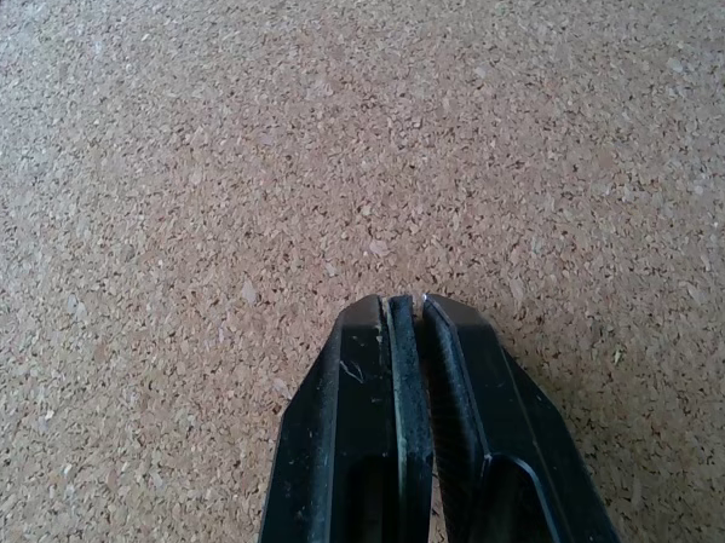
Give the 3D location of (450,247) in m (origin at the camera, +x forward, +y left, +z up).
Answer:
(0.113, -0.021, 0.006)

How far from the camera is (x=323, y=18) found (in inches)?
5.75

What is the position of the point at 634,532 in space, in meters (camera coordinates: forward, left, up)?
(0.088, -0.051, -0.049)

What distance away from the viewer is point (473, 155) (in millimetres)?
121

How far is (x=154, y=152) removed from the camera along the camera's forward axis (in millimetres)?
137

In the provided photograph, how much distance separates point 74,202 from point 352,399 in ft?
0.372

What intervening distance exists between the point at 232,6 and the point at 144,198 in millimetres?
72

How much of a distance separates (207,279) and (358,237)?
3.9 centimetres

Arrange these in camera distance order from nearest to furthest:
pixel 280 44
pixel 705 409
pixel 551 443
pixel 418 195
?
pixel 551 443 < pixel 705 409 < pixel 418 195 < pixel 280 44

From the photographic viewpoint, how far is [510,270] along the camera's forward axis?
10.9 cm

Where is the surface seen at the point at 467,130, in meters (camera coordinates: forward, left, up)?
(0.124, -0.027, 0.037)

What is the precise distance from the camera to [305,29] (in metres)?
0.146

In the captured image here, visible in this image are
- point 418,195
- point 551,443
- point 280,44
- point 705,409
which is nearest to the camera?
point 551,443

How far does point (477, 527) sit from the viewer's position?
63 mm

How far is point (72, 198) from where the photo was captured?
135 millimetres

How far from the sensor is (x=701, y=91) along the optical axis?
11.8 centimetres

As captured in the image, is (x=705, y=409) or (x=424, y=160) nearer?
(x=705, y=409)

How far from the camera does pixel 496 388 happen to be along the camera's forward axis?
0.219 ft

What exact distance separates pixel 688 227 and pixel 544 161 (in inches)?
1.38

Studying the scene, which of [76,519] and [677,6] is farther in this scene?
[677,6]

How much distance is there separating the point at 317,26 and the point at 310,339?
9.8cm

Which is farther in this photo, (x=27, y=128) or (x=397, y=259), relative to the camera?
(x=27, y=128)

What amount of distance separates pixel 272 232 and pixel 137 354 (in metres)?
0.044
